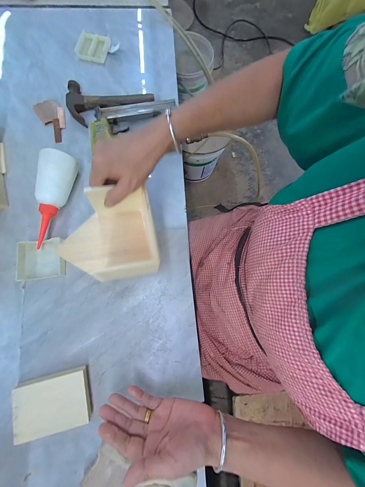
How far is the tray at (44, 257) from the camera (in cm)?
36.0
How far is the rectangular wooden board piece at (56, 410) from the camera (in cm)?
30.1
